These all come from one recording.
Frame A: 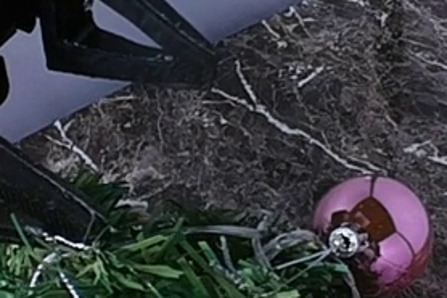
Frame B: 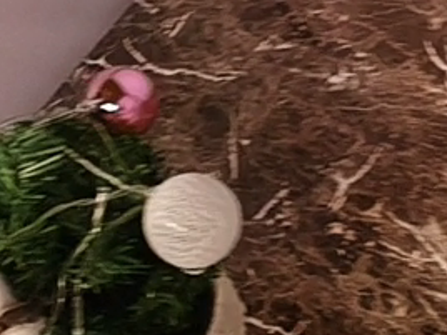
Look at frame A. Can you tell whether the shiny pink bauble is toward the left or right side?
right
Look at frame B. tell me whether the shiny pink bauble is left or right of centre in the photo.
left
